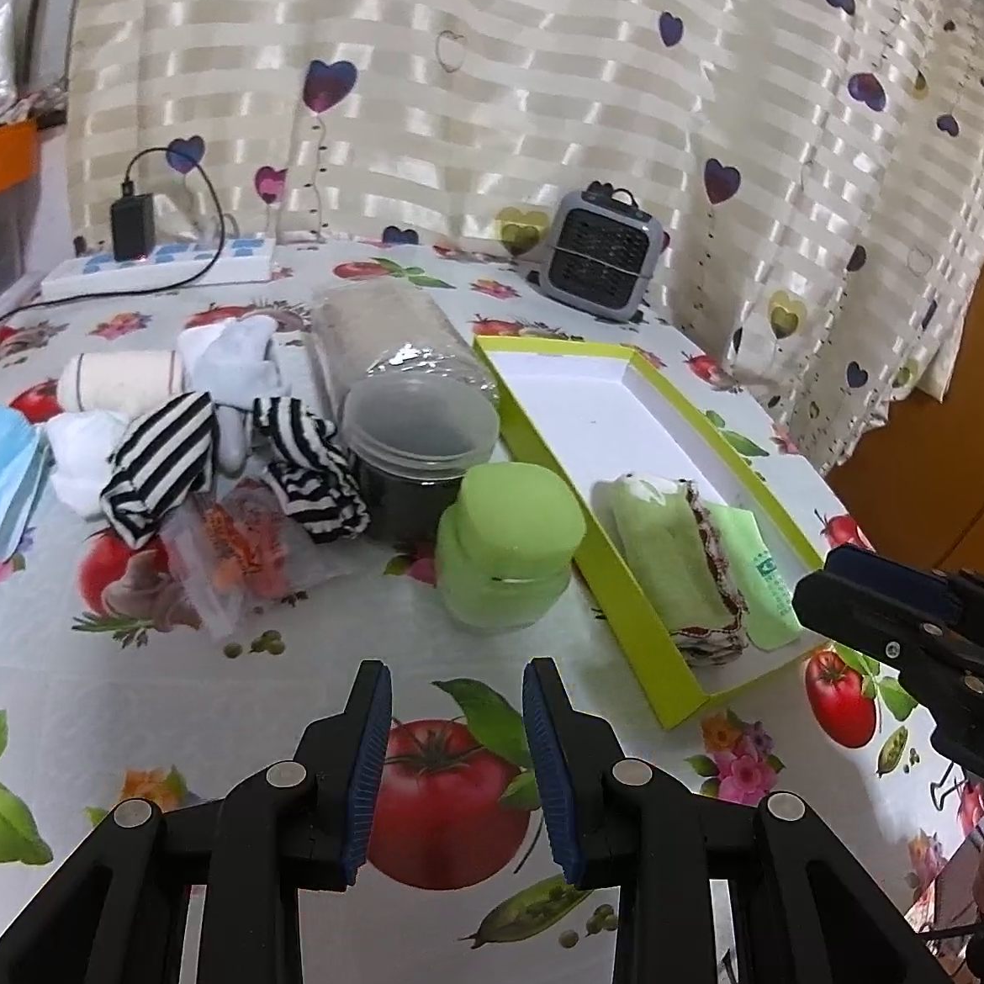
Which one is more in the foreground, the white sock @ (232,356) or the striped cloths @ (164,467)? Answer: striped cloths
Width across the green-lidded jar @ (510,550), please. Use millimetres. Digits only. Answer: 56
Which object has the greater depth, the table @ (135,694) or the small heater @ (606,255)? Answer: small heater
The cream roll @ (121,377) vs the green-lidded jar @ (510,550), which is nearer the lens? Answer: green-lidded jar
